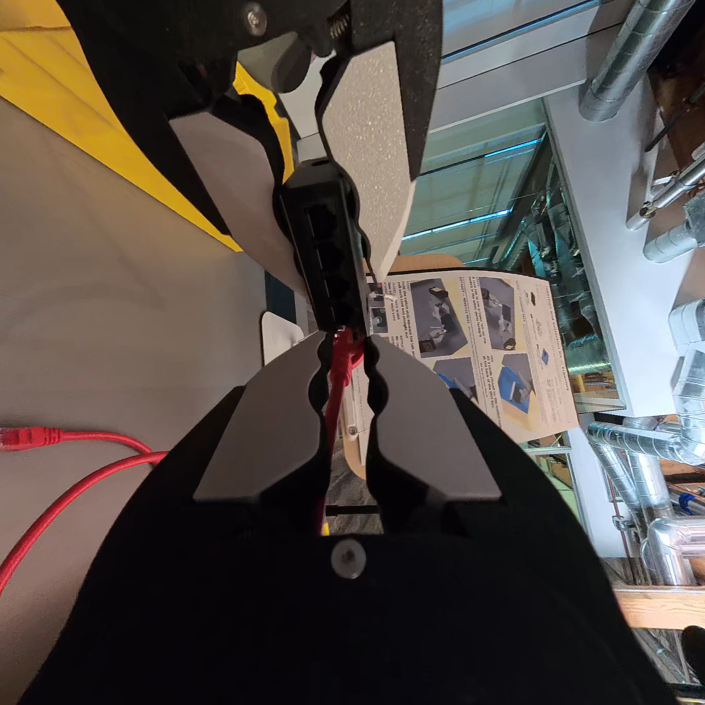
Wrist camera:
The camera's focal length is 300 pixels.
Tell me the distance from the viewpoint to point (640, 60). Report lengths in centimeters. That's 211.7 centimeters.
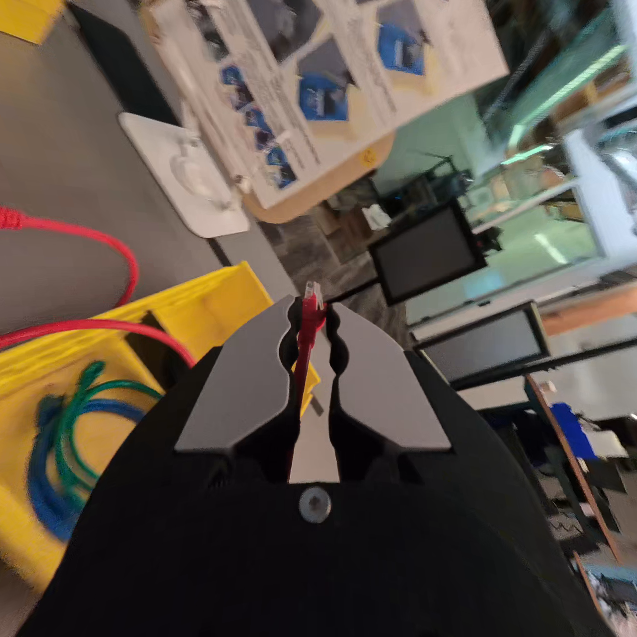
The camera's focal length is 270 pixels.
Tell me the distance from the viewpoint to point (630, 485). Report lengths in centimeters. That's 497.2 centimeters.
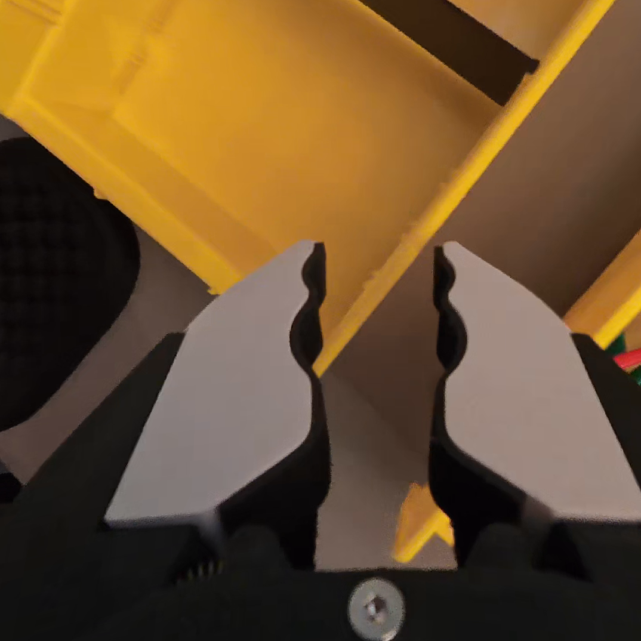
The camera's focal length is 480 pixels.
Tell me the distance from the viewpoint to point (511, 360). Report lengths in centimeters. That's 8.5 centimeters.
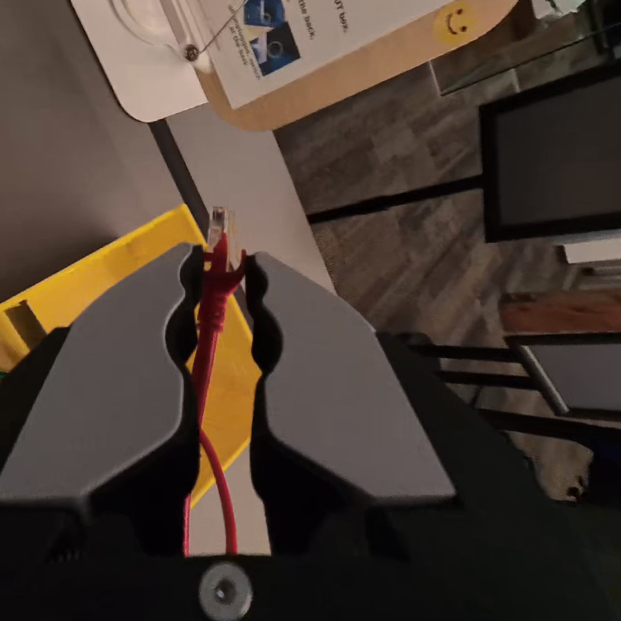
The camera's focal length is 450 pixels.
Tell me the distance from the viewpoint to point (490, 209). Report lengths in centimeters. That's 84.9 centimeters.
